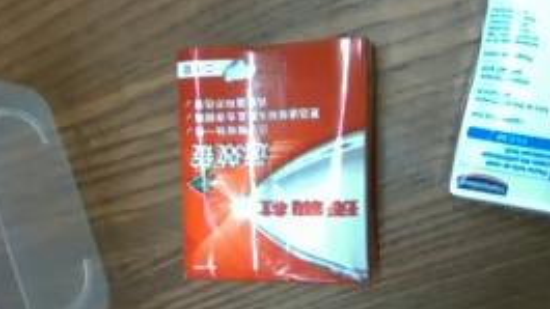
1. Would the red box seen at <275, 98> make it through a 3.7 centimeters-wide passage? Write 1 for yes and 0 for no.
0
